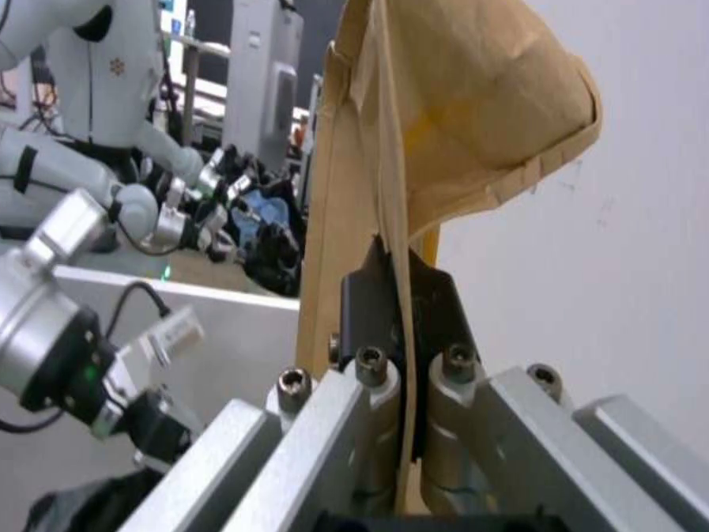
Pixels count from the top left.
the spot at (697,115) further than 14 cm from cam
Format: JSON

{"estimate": true}

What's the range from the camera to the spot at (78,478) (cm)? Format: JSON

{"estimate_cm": 60.6}

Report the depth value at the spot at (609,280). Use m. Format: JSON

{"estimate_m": 0.404}

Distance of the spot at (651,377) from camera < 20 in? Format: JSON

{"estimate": true}

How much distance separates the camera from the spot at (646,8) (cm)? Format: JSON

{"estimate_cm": 39.3}

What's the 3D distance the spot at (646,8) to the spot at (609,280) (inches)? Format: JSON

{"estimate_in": 8.4}

